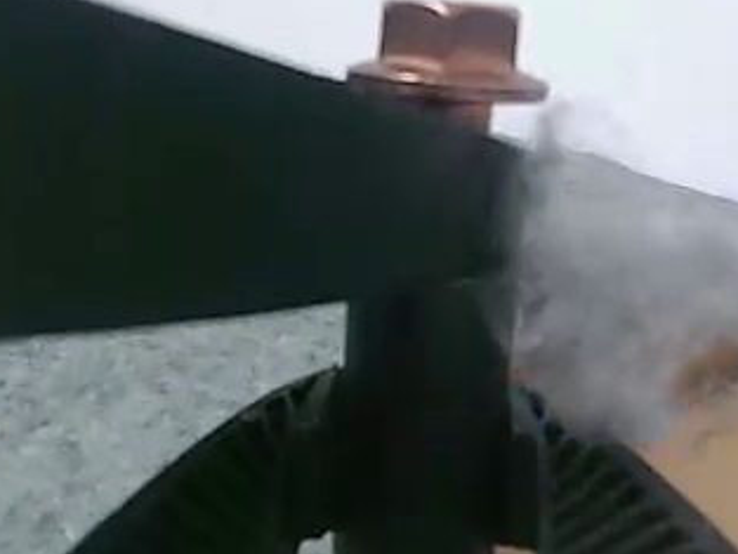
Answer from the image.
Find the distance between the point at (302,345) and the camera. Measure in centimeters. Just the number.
34.1
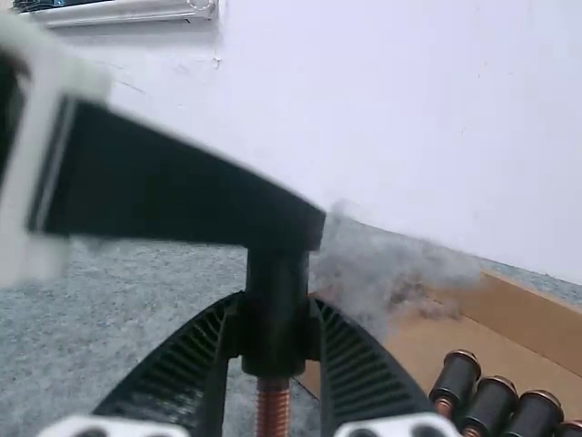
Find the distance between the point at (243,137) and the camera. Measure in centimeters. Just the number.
64.8
